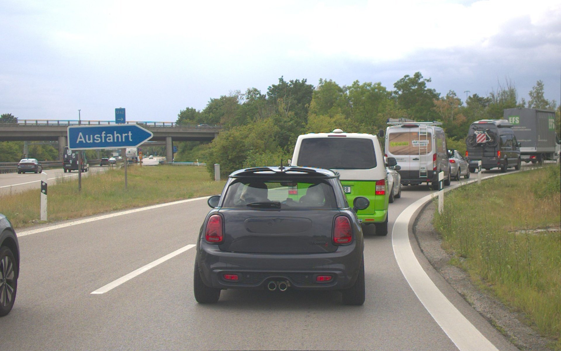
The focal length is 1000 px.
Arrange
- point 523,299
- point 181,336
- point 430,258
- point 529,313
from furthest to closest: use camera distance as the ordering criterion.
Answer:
point 430,258
point 523,299
point 529,313
point 181,336

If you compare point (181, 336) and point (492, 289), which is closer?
point (181, 336)

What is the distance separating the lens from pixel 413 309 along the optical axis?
398 inches

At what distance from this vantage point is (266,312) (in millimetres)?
9944

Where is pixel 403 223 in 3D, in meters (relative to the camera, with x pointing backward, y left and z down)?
(-21.69, -2.69, 1.12)

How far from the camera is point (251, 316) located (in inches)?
381

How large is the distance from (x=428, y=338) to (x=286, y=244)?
1822 millimetres

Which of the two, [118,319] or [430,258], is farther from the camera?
[430,258]

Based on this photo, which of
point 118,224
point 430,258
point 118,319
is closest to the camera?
point 118,319

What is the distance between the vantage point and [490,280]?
12.8 m

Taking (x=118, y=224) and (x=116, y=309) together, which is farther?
(x=118, y=224)

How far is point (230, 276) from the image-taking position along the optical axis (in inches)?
384

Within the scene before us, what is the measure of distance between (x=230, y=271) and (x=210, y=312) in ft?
1.46

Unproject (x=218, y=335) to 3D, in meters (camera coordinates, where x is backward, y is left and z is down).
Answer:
(-8.54, 0.51, 1.39)

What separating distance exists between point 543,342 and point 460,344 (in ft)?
3.07

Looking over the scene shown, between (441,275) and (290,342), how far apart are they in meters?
5.18

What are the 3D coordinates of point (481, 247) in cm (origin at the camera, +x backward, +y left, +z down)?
(-1578, -320, 118)

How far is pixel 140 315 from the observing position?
31.5 feet

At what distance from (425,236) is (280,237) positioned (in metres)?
9.89

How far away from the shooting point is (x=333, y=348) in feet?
26.2

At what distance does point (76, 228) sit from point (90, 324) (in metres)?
11.3

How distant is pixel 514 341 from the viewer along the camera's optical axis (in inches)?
338

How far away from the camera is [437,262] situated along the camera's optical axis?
14965 mm
